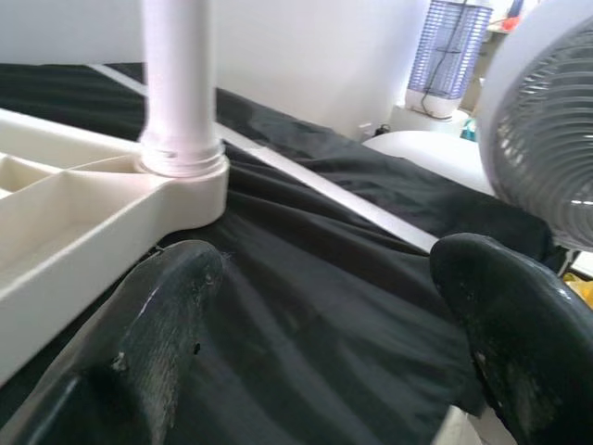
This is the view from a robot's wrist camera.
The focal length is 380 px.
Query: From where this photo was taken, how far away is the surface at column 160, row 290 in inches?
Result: Estimated at 2.8 inches.
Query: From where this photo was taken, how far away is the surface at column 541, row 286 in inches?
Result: Estimated at 2.7 inches.
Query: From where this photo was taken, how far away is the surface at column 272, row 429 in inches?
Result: Estimated at 8.3 inches.
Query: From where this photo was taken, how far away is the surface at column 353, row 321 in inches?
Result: Estimated at 11.7 inches.
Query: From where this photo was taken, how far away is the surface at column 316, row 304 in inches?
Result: Estimated at 12.2 inches.
